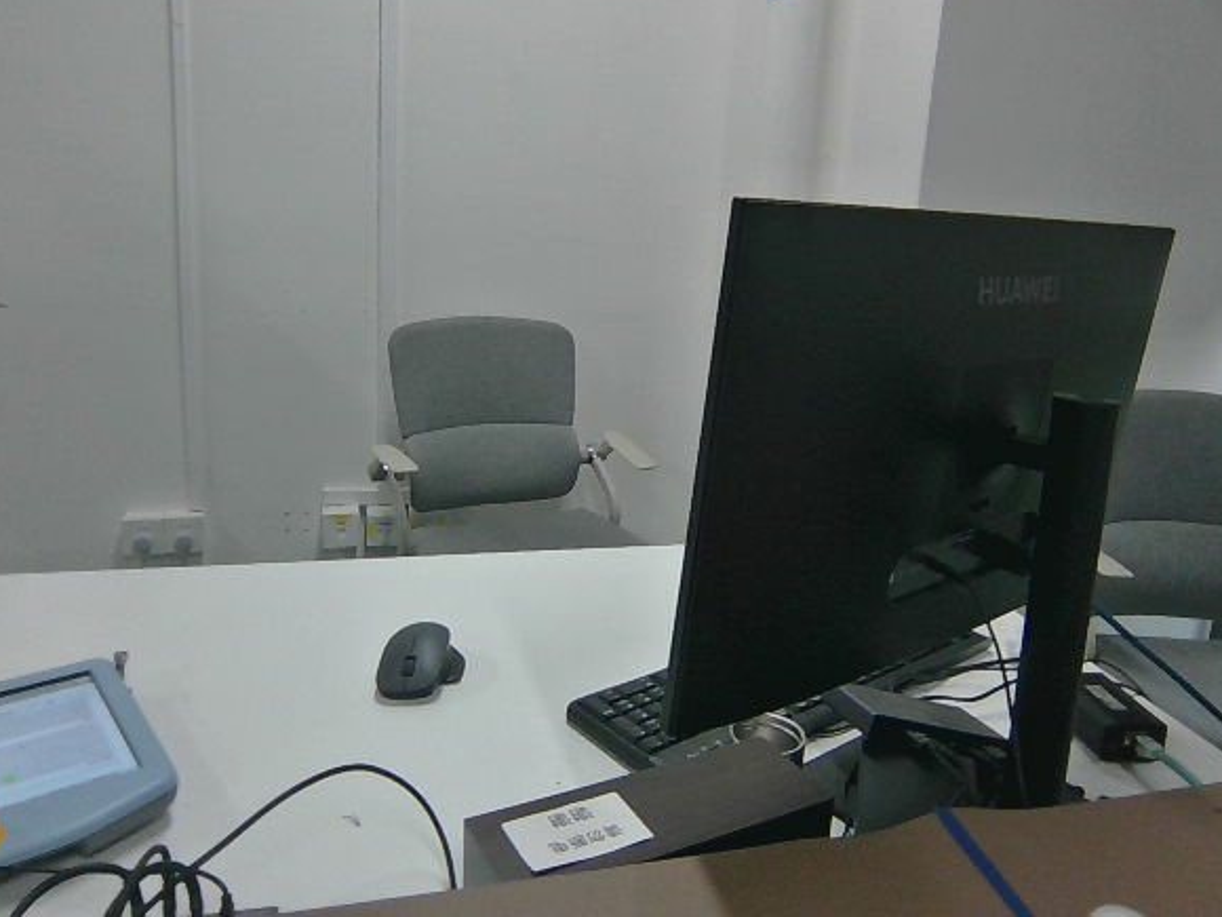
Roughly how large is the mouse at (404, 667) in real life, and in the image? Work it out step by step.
True span ≈ 7.1 cm
Endpoints: (377, 683), (449, 644)
Span in pixels = √((449 - 377)² + (683 - 644)²) = 82 px
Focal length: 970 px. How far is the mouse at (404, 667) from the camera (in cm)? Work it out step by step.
Distance from the camera = focal length · true span / span in pixels = 970 · 7.1 / 82 = 84.0 cm
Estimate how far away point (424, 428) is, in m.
2.183
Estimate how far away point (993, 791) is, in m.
0.713
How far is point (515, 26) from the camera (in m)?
2.221
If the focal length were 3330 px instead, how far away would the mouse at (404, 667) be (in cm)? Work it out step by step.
Distance from the camera = focal length · true span / span in pixels = 3330 · 7.1 / 82 = 288.3 cm
